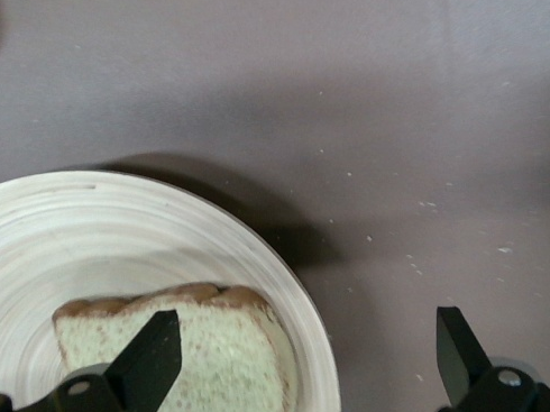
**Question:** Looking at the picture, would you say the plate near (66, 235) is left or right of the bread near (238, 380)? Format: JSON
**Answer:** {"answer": "left"}

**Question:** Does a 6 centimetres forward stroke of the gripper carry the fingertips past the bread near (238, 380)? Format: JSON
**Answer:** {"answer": false}

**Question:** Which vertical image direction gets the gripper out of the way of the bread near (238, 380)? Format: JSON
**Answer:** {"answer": "up"}

